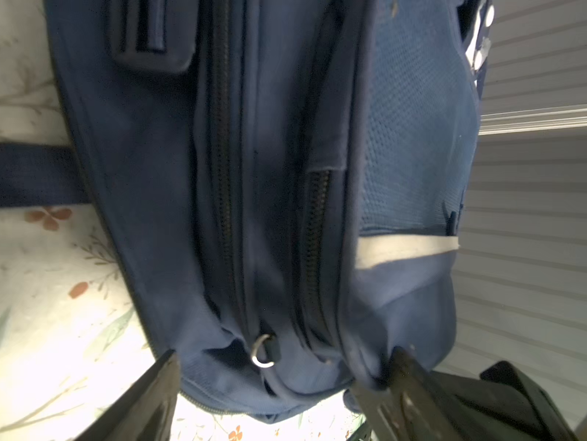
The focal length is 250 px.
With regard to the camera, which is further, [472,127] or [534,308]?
[534,308]

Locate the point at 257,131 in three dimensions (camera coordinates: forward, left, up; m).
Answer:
(0.079, 0.012, 0.027)

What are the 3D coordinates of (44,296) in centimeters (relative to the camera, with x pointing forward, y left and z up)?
(10.4, 11.1, -3.2)

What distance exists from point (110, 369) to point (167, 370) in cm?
7.7

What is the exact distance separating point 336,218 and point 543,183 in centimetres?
82.0

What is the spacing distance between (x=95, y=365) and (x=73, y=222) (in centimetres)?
7.0

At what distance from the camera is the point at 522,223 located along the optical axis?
25.10 inches

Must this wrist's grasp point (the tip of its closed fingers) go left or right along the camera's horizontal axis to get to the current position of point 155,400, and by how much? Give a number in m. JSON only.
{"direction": "left", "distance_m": 0.038}

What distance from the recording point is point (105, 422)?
60 mm

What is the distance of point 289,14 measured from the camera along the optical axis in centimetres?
7.4

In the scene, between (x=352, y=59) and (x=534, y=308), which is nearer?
(x=352, y=59)

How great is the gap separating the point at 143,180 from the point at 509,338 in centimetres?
80.9

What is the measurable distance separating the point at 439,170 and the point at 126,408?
5.92 inches

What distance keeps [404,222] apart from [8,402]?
181 millimetres

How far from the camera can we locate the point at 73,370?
11.5 centimetres

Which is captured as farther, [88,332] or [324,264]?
[88,332]

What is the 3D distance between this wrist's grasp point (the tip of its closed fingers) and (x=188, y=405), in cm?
12.5

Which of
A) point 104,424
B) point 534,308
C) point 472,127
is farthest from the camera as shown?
point 534,308

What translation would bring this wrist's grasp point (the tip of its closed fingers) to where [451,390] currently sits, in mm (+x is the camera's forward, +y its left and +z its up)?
(25, -79, -24)

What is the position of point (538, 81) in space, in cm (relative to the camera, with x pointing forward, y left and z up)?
(56.9, -53.9, 28.5)

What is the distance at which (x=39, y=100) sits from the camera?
0.318 feet

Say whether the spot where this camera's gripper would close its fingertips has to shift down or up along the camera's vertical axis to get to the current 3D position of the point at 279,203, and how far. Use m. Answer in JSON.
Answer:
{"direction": "up", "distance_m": 0.056}

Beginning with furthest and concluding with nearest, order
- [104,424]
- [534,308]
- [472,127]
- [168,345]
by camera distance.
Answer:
1. [534,308]
2. [472,127]
3. [168,345]
4. [104,424]

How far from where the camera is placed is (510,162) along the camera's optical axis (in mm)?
679

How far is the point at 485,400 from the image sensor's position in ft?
0.386

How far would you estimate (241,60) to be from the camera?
7.3 cm

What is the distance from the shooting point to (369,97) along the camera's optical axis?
7.1 cm
